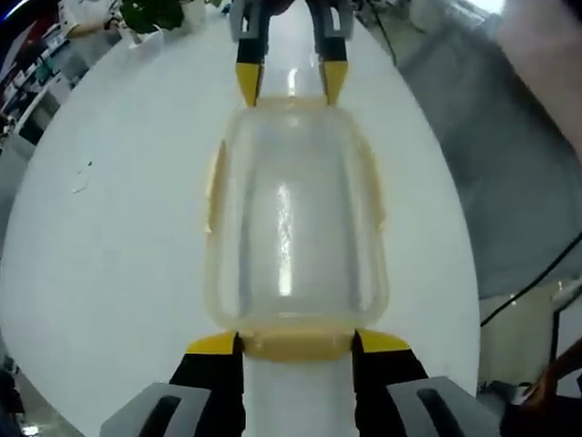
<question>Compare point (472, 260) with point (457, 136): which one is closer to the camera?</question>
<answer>Point (472, 260).</answer>
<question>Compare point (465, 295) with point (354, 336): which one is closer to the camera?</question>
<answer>Point (354, 336).</answer>
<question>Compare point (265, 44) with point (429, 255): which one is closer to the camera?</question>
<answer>Point (265, 44).</answer>
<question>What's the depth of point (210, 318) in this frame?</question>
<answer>19.4 cm.</answer>
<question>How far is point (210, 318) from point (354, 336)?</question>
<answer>15.0 cm.</answer>
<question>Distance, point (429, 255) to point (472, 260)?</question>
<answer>6.8 cm.</answer>
